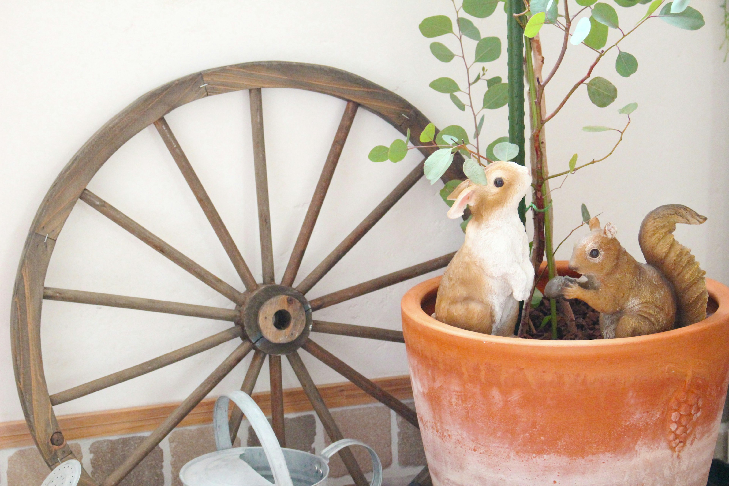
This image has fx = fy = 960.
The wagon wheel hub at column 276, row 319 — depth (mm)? Close to 1220 mm.
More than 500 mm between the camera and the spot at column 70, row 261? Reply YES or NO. YES
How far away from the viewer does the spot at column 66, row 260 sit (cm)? Looks like 116.0 cm.
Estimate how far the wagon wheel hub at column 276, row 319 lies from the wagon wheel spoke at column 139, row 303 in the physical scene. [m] It's about 0.174 m.
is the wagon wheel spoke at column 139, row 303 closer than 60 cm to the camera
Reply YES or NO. NO
